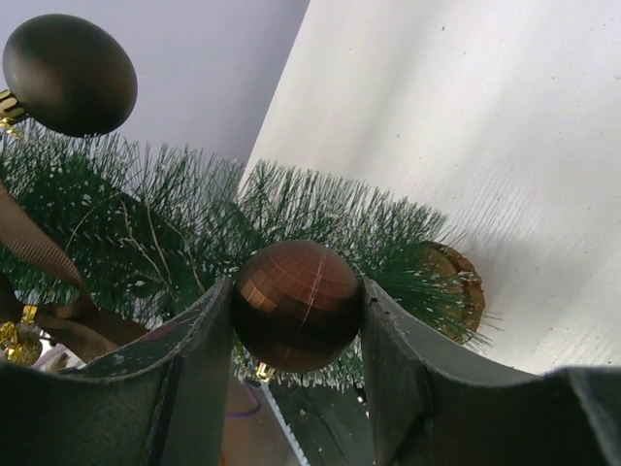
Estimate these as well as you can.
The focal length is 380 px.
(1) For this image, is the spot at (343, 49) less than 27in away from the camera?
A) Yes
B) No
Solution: A) Yes
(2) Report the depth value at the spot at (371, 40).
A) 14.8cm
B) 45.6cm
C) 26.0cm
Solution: B) 45.6cm
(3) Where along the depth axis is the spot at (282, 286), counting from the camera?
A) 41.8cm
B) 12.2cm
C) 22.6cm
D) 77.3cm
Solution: B) 12.2cm
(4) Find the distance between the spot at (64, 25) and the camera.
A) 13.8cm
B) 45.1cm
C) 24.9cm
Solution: A) 13.8cm
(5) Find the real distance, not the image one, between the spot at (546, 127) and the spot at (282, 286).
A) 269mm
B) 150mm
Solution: A) 269mm
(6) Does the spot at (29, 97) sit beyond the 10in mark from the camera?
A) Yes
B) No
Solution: B) No
